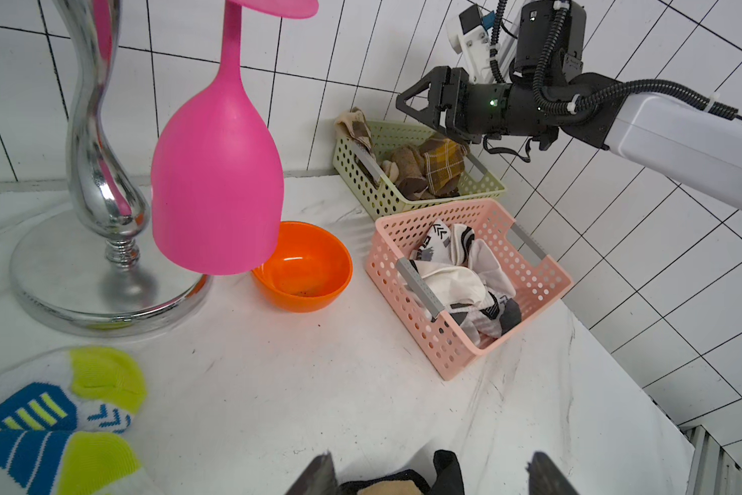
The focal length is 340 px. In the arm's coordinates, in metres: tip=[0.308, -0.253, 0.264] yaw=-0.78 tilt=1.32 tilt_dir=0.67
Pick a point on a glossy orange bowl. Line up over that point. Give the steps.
Glossy orange bowl: pixel (304, 276)
Going straight down, the gripper lands: below the image
Gap right in the image ≈ -0.049 m
Gap up in the image ≈ 0.267 m
Image right, in the arm's axes = (cos(yaw), sin(yaw)) = (cos(-0.78), sin(-0.78)) = (0.711, -0.703)
Image up, in the arm's axes = (-sin(yaw), cos(yaw)) = (0.703, 0.711)
Move = gap right · image right + gap up · image up = -0.049 · (0.711, -0.703) + 0.267 · (0.703, 0.711) = (0.153, 0.224) m
Target = tip + move = (0.308, -0.253) + (0.153, 0.224) = (0.461, -0.029) m
Length of the move = √(0.153² + 0.224²) = 0.271 m
Lined up already (within 0.02 m)? 0.271 ≥ 0.02, so no
